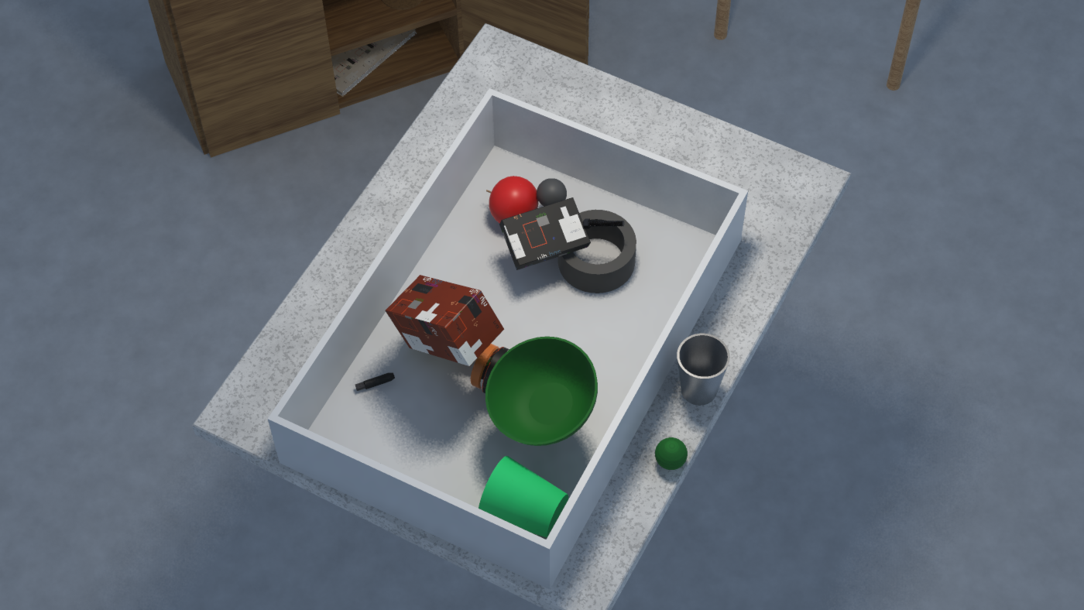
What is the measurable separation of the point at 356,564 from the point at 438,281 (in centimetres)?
102.1

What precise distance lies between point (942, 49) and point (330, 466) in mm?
2051

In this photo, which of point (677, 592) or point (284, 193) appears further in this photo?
point (284, 193)

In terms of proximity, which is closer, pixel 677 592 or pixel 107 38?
pixel 677 592

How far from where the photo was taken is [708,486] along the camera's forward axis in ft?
11.026

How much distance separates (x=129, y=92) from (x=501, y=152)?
1.425 metres

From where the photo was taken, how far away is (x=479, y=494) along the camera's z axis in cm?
240.9

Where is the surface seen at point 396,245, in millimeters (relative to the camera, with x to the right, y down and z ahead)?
(-197, -81, 2495)

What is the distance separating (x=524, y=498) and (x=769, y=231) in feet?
1.907

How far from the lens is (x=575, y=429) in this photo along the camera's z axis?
2324 mm

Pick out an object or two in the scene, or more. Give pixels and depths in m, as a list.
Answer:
- cup (701, 367): 2.490 m
- bowl (541, 391): 2.413 m

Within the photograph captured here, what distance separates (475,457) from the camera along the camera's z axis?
96.02 inches

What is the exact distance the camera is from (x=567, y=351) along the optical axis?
2393 millimetres

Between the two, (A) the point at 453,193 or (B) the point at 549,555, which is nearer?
(B) the point at 549,555

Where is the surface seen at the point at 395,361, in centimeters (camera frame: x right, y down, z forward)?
(-20.0, 7.6, 251.9)

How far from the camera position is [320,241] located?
365.8cm

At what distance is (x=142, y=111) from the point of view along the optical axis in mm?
3838

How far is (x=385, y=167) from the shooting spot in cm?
270.0
